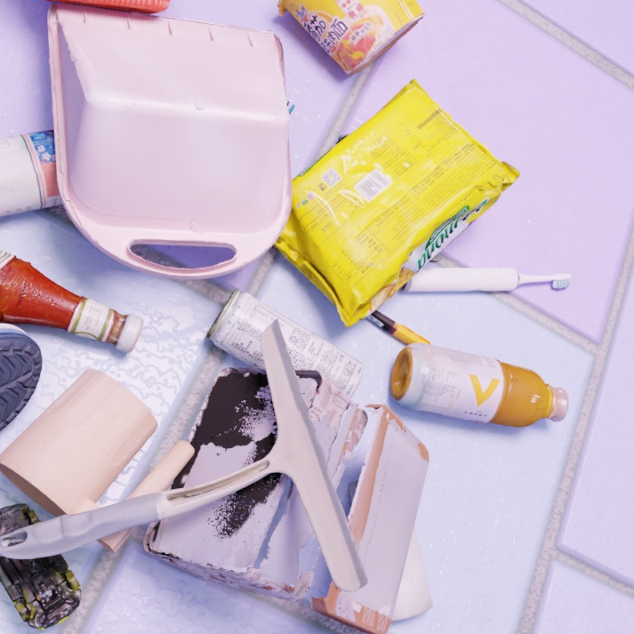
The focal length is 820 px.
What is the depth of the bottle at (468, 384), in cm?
84.5
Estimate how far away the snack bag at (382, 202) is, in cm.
82.4
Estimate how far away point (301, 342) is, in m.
0.75
